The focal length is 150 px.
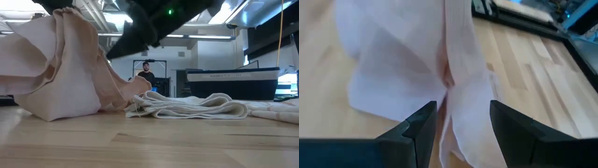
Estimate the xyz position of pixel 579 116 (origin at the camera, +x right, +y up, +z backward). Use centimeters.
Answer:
(27.2, -6.7, -31.4)

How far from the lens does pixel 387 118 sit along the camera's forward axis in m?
0.196

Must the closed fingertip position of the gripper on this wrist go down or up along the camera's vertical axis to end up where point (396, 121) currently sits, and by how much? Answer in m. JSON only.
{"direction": "down", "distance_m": 0.030}

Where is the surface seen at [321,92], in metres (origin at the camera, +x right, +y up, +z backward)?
(-0.160, -0.010, -0.190)

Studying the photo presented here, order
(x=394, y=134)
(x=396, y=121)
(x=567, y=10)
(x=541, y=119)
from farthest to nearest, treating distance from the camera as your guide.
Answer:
(x=567, y=10), (x=541, y=119), (x=396, y=121), (x=394, y=134)

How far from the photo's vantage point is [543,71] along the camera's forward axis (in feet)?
1.203

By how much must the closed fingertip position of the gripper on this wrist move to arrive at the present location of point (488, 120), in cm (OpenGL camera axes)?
(4.6, -3.3, -10.6)

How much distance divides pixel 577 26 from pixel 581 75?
2748 millimetres

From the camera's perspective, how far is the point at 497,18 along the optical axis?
16.32 inches

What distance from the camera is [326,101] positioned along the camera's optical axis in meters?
0.186

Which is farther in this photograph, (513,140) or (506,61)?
(506,61)

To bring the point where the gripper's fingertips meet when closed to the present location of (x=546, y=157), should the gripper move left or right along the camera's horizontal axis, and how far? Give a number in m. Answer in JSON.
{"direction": "right", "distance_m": 0.025}

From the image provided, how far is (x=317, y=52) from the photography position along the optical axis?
217 millimetres

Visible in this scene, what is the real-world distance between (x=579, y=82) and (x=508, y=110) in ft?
1.402

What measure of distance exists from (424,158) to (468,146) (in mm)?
130

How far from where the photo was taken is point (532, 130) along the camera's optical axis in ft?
0.214

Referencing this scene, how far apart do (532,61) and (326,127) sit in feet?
1.367

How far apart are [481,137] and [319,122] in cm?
19.6

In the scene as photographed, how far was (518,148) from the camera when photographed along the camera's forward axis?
72 mm

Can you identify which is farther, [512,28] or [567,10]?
[567,10]

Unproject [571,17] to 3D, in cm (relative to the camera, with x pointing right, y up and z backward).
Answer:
(176.5, 96.5, -216.4)

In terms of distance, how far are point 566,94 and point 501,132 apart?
0.346 meters

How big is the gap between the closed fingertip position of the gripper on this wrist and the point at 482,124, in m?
0.115

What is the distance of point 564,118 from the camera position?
0.298 meters

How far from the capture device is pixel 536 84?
330 mm

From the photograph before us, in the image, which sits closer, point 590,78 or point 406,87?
point 406,87

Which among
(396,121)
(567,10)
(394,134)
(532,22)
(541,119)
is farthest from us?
(567,10)
